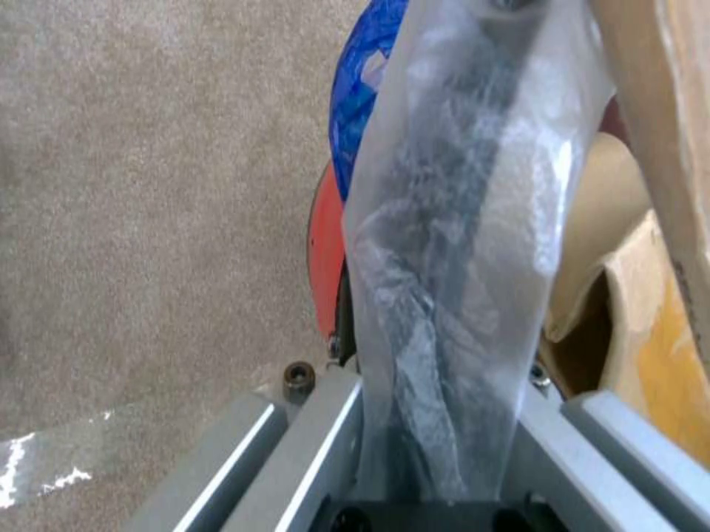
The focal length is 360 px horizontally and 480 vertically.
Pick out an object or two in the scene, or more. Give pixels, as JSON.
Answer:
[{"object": "red-and-blue wall", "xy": [327, 252]}, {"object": "bag", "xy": [444, 258]}]

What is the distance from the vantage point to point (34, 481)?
31.4 centimetres

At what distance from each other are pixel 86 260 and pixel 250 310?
0.162 m

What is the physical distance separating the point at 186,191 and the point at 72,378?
0.169 metres

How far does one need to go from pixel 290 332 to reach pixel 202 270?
10.3cm

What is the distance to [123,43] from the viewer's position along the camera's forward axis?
385mm

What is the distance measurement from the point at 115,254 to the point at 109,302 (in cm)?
3.7

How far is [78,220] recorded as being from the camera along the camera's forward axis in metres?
0.357

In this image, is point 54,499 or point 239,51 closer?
point 54,499

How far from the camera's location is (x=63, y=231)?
352 millimetres

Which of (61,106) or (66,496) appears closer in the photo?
(66,496)

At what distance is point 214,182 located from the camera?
389 millimetres

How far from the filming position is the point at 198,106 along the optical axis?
395mm

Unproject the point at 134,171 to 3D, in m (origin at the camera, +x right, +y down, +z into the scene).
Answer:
(-0.231, -0.074, 0.377)

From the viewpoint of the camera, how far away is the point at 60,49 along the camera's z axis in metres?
0.373

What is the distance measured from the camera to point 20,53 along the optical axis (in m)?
0.363

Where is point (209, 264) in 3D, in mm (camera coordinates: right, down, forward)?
(-151, 0, 378)
